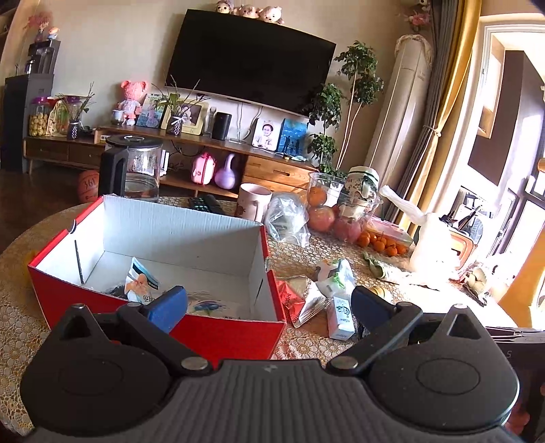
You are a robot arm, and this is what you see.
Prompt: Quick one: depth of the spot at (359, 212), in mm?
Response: 684 mm

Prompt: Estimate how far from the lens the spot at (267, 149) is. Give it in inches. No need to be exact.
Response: 77 in

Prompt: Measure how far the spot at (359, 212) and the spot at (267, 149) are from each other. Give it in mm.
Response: 1416 mm

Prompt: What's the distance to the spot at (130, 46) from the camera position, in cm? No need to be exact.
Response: 145 cm

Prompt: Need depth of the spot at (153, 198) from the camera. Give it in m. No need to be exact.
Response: 0.51 m

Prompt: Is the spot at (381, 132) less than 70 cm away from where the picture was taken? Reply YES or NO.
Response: NO

